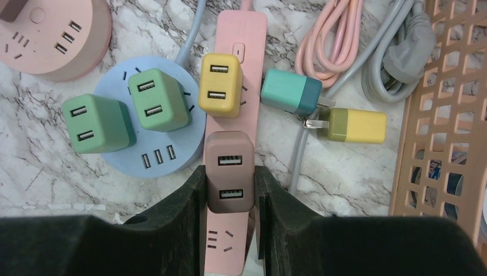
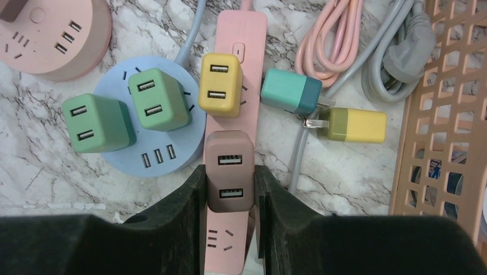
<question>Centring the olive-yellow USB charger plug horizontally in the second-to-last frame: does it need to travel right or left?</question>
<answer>left</answer>
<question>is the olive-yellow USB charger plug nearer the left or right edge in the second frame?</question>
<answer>right</answer>
